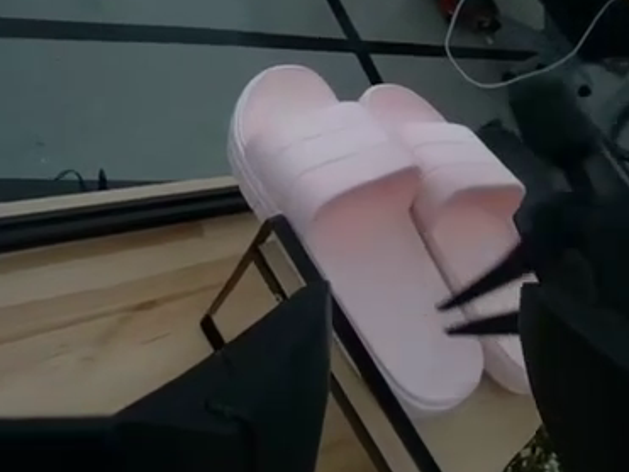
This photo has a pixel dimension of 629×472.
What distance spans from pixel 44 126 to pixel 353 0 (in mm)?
1397

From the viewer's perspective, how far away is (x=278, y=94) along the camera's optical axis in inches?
14.31

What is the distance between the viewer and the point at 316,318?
0.293 ft

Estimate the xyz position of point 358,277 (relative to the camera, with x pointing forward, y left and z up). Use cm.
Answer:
(33.0, -2.7, -2.5)

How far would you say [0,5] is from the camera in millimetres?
1553

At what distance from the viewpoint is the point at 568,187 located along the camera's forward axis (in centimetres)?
25.9

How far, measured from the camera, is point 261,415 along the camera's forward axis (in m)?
0.064

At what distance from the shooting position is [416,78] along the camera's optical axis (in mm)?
2207

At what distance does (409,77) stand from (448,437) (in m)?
2.028

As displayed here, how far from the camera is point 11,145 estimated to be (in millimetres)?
1376

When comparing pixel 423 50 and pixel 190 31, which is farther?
pixel 423 50

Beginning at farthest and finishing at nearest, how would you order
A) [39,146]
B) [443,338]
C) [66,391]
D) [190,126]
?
[190,126]
[39,146]
[66,391]
[443,338]

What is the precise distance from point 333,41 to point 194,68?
24.75 inches

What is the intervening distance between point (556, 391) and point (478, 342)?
0.884 feet

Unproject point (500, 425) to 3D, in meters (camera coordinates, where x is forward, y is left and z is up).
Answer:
(0.367, -0.128, -0.129)

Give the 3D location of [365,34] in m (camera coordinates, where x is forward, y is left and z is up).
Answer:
(2.214, -0.210, 0.824)

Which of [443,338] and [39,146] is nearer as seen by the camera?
[443,338]

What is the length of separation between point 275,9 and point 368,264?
76.31 inches

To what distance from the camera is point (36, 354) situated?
0.406 meters

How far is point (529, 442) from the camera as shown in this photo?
0.373m

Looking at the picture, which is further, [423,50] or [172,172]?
[423,50]

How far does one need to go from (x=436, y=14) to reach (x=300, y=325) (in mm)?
2758

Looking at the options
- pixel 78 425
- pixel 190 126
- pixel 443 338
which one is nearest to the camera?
pixel 78 425
